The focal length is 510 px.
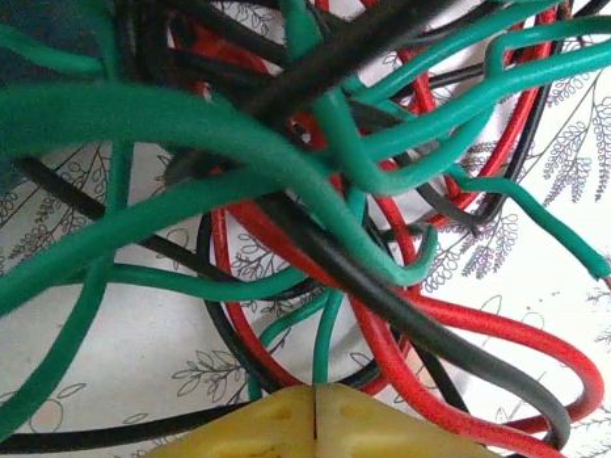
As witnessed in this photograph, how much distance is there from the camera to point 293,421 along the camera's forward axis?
0.077 meters

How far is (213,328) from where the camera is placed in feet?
0.409

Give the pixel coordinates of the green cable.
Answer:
(81, 121)

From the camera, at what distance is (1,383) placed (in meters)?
0.123

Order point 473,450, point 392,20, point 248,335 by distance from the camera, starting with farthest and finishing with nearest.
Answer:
point 248,335 → point 473,450 → point 392,20

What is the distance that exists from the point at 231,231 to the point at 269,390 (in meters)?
0.039

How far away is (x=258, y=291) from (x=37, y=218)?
6.8cm

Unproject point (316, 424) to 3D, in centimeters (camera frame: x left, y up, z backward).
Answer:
(-0.2, -2.9, -7.5)

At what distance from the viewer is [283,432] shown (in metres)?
0.074

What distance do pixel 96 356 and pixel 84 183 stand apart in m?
0.044

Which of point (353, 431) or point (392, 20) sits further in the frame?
point (353, 431)

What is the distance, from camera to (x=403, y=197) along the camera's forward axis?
0.425 ft

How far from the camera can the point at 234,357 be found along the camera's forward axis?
4.85 inches

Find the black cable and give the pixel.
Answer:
(408,13)

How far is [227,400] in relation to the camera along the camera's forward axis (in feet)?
0.400

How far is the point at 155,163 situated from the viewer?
0.432 ft

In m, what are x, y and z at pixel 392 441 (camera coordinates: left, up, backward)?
(-0.012, -0.030, -0.072)

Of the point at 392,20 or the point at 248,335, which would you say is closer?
the point at 392,20
